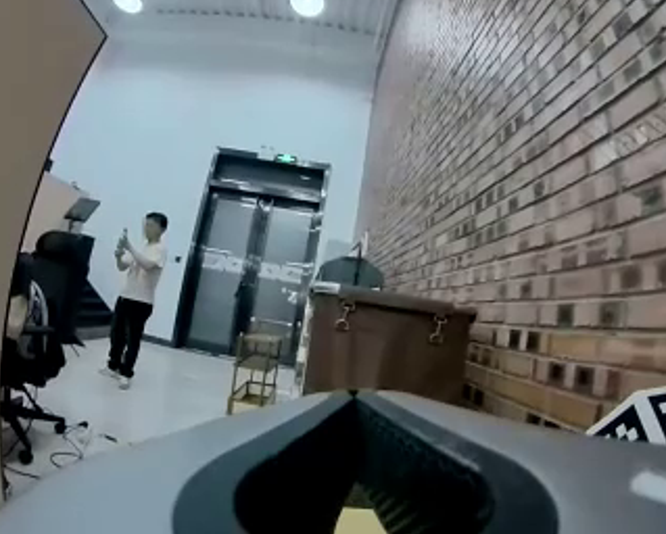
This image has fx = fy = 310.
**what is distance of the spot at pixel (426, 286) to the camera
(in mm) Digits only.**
1369

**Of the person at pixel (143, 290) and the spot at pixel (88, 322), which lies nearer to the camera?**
person at pixel (143, 290)

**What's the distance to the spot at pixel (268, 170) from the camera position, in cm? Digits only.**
447.9

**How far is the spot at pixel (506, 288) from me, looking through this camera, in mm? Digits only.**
776

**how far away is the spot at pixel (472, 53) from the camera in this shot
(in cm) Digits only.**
110.5

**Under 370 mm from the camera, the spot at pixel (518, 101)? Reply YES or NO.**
NO

